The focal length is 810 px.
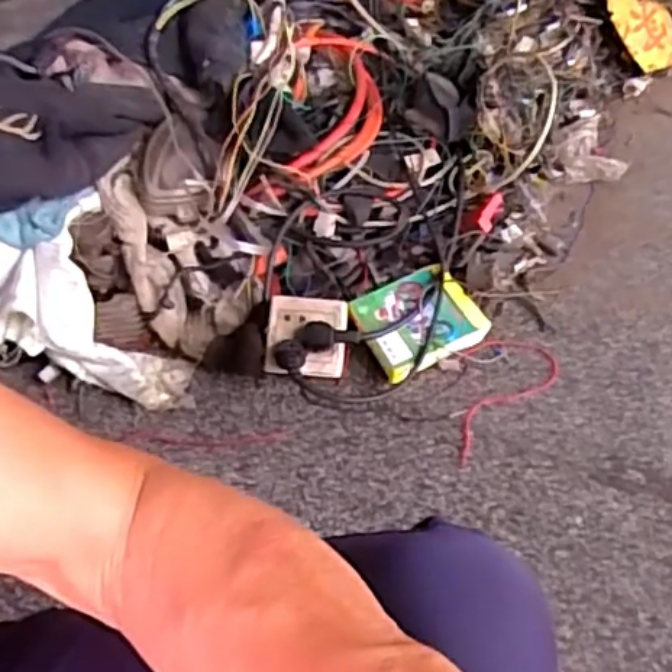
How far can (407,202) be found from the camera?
3.250 ft

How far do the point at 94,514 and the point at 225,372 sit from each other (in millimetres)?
651

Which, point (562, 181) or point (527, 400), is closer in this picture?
point (527, 400)

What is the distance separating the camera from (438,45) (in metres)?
1.085

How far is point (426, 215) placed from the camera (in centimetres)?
98.3

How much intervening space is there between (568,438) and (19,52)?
0.792 m

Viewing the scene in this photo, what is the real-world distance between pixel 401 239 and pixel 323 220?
3.87 inches

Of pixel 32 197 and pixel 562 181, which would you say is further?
pixel 562 181

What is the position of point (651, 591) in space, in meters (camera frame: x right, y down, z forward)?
(0.286, 0.230, 0.724)

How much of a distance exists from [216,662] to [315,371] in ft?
2.050

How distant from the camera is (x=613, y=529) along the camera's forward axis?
30.04 inches

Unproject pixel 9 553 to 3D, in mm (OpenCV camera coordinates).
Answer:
(-108, 72, 284)

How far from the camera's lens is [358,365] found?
91.9 centimetres

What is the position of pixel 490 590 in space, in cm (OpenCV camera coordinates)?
(5.9, 9.6, 30.9)

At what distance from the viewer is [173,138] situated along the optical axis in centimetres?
101.0

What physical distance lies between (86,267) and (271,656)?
77.5cm

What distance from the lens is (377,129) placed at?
40.70 inches

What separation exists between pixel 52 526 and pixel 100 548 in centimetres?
2.4

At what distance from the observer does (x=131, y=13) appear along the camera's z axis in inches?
42.69

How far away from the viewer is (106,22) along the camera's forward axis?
1053 millimetres
